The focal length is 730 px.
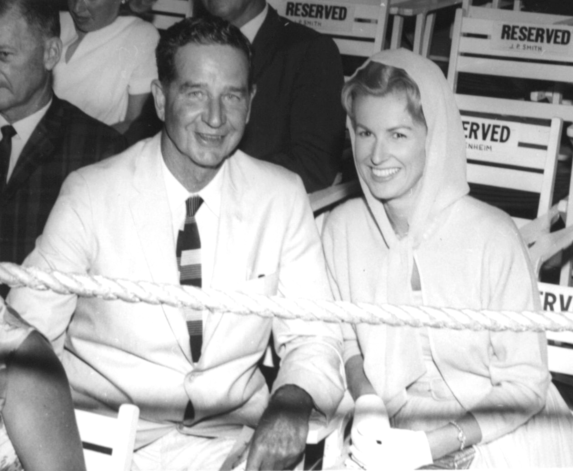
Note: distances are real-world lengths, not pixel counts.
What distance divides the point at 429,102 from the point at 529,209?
1.66m

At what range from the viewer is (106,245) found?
1.20 m

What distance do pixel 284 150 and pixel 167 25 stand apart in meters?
1.00

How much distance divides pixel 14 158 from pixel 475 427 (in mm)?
1120

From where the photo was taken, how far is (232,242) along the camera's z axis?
1.25m

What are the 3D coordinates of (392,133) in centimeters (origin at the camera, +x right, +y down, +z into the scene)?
(19, -18, 132)

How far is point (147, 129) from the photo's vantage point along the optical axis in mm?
2021

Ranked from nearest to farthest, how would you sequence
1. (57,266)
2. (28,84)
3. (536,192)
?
(57,266) < (28,84) < (536,192)

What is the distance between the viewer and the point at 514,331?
109 centimetres

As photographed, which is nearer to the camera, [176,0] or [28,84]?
[28,84]

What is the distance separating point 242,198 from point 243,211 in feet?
0.09

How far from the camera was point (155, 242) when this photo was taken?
1215 mm

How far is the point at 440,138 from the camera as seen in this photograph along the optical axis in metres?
1.30

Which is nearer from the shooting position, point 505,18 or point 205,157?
point 205,157

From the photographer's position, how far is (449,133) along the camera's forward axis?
1.31 m

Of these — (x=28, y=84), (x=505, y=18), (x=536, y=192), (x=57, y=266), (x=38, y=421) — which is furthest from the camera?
(x=505, y=18)

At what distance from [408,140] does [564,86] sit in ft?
6.61

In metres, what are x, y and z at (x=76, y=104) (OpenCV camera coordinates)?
(-0.60, -0.37, 2.08)

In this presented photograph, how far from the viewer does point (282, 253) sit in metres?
1.28

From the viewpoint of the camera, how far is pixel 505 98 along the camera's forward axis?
3.03m

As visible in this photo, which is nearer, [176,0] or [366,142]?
[366,142]

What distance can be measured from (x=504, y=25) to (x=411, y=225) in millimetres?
1505

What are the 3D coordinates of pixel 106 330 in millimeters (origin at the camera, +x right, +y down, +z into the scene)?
(-297, 157, 1204)
